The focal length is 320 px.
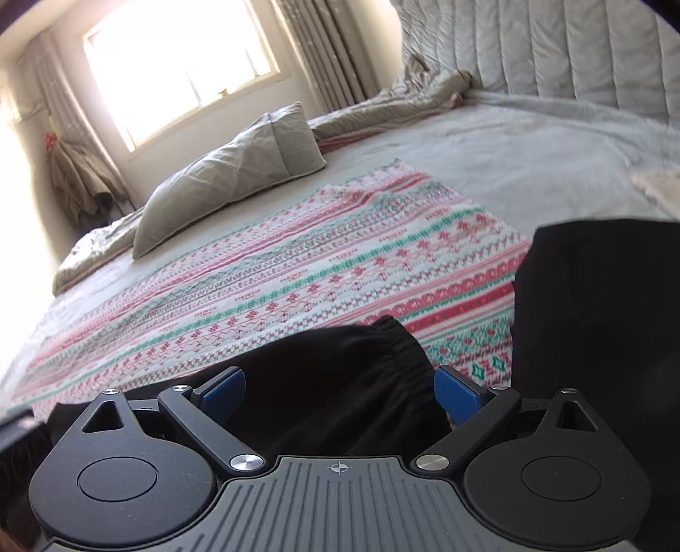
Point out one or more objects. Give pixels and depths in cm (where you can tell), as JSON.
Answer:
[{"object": "grey bed sheet", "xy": [510, 145], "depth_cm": 51.2}, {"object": "patterned blanket", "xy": [298, 263], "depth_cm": 41.8}, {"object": "grey pillow", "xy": [238, 170], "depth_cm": 77.0}, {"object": "quilted headboard", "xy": [553, 47]}, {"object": "bright window", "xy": [179, 60]}]

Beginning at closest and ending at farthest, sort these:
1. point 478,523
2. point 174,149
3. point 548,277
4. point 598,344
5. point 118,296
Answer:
point 478,523 → point 598,344 → point 548,277 → point 118,296 → point 174,149

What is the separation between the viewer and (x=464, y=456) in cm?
5.9

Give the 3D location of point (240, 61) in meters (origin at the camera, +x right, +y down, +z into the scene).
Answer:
(-0.804, -1.840, 1.896)

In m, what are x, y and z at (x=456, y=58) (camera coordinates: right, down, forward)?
(0.417, -0.874, 0.875)

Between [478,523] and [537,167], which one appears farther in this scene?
[537,167]

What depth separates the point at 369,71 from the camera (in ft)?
6.584

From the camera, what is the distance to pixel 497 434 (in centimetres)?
6.8

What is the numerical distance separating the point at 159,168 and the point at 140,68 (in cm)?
92.4

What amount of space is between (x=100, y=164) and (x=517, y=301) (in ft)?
8.960

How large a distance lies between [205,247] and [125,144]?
2.215m

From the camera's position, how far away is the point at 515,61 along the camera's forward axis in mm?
616

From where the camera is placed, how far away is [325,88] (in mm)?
1969

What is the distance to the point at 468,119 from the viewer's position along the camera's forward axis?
739 mm

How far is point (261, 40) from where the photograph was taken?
5.917 feet

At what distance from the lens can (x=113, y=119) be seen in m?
1.731

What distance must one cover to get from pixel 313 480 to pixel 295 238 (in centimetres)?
45.0

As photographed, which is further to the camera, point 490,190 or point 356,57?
point 356,57
